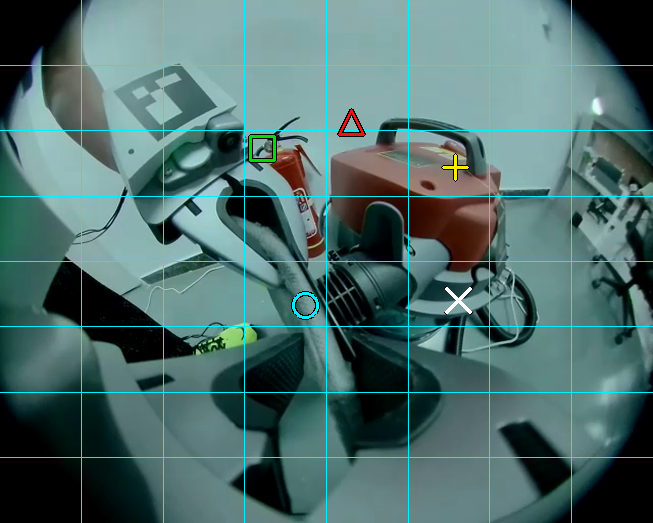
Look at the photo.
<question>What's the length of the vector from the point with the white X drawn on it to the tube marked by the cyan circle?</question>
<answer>Just about 16.7 centimetres.</answer>
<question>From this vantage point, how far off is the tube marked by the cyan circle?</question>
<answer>About 9.9 centimetres.</answer>
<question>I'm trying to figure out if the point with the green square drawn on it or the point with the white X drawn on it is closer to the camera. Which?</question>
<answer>The point with the white X drawn on it.</answer>
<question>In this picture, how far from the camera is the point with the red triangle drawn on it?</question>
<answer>Looks like 39.8 centimetres.</answer>
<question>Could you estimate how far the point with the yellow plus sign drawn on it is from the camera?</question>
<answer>Approximately 11.3 centimetres.</answer>
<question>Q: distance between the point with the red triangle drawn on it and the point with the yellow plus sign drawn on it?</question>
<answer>Just about 45.9 centimetres.</answer>
